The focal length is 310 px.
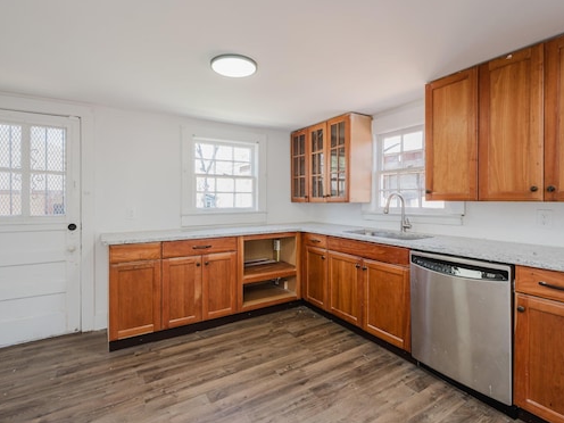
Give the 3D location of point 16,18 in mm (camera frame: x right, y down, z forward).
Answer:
(-1412, -1026, 1661)

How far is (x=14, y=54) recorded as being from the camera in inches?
80.5

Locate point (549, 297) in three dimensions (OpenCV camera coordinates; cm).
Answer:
(149, 48, 167)

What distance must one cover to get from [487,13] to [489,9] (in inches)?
1.2

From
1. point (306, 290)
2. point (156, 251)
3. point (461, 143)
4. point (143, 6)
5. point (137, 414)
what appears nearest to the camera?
point (143, 6)

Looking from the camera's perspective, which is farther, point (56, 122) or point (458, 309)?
point (56, 122)

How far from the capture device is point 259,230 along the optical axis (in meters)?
3.42

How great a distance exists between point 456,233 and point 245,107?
7.83 feet

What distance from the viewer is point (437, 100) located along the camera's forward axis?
2458 mm

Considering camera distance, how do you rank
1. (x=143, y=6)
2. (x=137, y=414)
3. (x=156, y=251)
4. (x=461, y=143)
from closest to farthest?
(x=143, y=6) → (x=137, y=414) → (x=461, y=143) → (x=156, y=251)

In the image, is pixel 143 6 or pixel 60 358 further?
pixel 60 358

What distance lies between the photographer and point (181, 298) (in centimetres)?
296

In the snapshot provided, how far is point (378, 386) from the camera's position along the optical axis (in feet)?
7.04

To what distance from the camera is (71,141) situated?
9.92 feet

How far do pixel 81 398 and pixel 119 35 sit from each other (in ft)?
7.58

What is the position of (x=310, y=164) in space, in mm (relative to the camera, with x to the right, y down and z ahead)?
(381, -616, 3982)

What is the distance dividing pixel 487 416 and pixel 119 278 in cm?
288

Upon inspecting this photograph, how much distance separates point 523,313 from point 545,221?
2.78 ft

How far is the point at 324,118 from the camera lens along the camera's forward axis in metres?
3.67

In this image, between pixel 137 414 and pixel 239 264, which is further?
pixel 239 264

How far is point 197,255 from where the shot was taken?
9.97 feet

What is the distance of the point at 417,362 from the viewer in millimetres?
2378

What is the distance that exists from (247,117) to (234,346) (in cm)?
244
